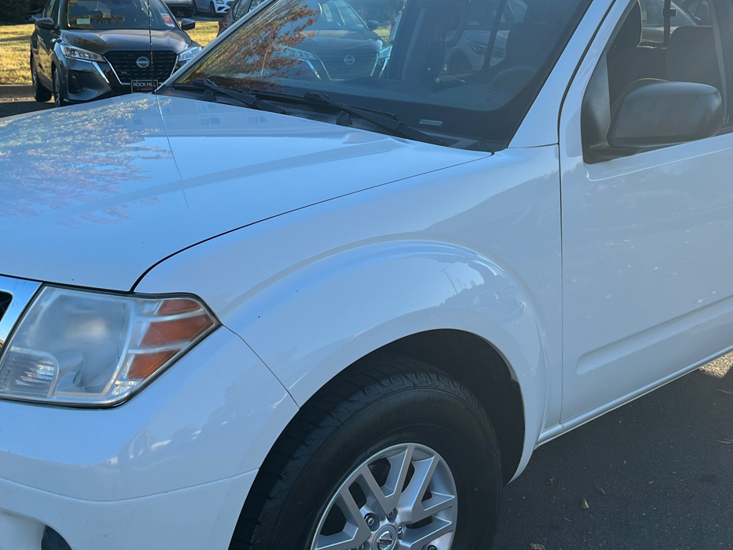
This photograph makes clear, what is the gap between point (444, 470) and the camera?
8.34ft

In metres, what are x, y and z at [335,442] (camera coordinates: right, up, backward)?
(-0.07, -0.37, -2.16)

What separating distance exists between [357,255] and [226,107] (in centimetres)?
122

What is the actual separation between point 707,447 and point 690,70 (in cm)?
160

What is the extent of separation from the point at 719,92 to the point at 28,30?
25471 mm

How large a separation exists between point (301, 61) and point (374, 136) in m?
0.80

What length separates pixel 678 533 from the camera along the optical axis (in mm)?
3344

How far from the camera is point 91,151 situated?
271cm

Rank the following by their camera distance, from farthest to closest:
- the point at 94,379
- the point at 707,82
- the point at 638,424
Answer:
1. the point at 638,424
2. the point at 707,82
3. the point at 94,379

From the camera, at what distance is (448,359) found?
2565mm

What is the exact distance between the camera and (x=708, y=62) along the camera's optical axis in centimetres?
339

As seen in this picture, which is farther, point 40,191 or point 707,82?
point 707,82

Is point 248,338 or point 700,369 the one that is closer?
point 248,338

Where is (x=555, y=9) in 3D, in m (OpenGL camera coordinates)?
(0.60, 0.84, -2.96)

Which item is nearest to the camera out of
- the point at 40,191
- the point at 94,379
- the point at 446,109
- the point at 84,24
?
the point at 94,379

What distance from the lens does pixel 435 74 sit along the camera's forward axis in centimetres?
307

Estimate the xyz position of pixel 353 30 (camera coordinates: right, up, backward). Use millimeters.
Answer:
(-46, 900, -3461)

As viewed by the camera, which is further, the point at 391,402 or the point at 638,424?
the point at 638,424

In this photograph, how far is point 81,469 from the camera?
75.7 inches

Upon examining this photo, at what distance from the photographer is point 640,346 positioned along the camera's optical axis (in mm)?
3079

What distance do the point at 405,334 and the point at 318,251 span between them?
0.30 meters

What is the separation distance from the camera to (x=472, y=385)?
267 cm

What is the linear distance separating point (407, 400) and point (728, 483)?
198 centimetres
